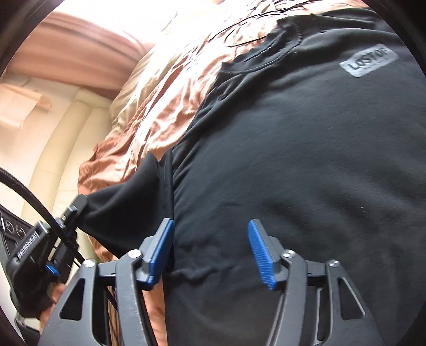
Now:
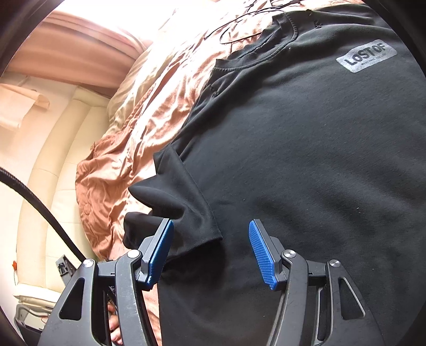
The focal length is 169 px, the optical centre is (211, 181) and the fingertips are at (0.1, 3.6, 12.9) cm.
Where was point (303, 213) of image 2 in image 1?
[311, 213]
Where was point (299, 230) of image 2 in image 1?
[307, 229]
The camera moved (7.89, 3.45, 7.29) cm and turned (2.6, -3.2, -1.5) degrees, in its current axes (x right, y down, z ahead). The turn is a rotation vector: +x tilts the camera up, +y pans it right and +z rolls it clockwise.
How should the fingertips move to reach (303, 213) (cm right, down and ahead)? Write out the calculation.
Match in image 1: (311, 213)
Lens distortion: too large to triangulate
Estimated depth ≈ 12.7 cm
Right of the camera ≈ 7.9 cm
Down from the camera ≈ 2.7 cm
From the fingertips = (right, down, depth) - fingertips = (7.9, 2.7, 12.7) - (0.1, 3.6, 12.9) = (7.8, -0.9, -0.2) cm
Is that point where the fingertips would close? no
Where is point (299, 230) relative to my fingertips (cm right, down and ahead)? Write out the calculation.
Match in image 1: (307, 229)
Lens distortion: too large to triangulate
Estimated depth ≈ 12.6 cm
Right of the camera ≈ 7.5 cm
Down from the camera ≈ 4.2 cm
From the fingertips = (right, down, depth) - fingertips = (7.5, 4.2, 12.6) - (0.1, 3.6, 12.9) = (7.4, 0.6, -0.3) cm
Is that point where the fingertips would close? no
